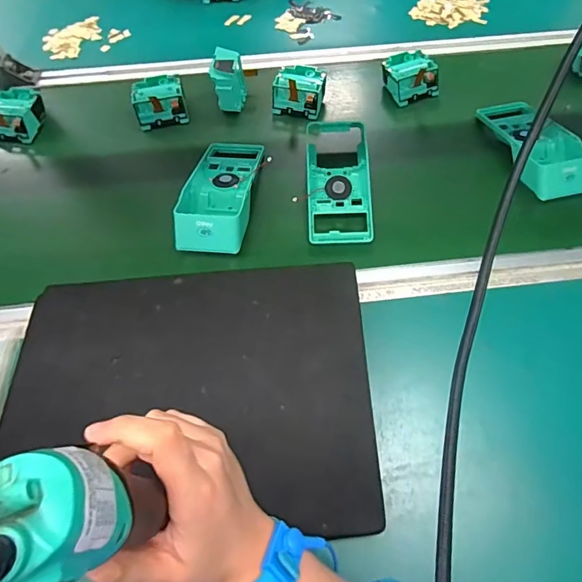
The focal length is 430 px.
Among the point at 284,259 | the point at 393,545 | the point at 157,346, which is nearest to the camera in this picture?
the point at 393,545

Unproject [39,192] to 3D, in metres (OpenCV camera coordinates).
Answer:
(-0.403, -0.164, 0.710)

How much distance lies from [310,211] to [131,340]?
24.9 centimetres

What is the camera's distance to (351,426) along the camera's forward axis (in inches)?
16.74

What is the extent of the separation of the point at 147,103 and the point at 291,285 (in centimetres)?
38.3

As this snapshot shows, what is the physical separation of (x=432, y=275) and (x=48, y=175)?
0.596 meters

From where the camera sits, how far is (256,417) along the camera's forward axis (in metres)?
0.432

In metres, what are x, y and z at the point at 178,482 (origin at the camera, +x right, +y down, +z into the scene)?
(-0.062, 0.105, 0.272)

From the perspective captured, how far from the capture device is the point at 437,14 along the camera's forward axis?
28.41 inches

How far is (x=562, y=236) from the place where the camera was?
518 mm

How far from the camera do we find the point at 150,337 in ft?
1.551

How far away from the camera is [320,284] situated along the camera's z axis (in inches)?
18.94

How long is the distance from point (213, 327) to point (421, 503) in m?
0.254

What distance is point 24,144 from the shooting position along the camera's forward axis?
2.157 feet

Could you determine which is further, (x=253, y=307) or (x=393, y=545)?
(x=253, y=307)

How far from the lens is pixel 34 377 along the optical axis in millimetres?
471

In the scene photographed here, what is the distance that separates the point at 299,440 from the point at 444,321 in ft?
0.651

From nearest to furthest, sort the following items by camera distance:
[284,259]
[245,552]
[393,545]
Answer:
1. [245,552]
2. [393,545]
3. [284,259]

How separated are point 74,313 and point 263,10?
2.140 ft

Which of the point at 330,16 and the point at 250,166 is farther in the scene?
the point at 330,16

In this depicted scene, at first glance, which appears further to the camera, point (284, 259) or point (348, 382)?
point (284, 259)

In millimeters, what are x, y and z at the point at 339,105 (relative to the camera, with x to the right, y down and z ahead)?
(78, -297, 650)

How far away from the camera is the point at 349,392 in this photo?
437mm
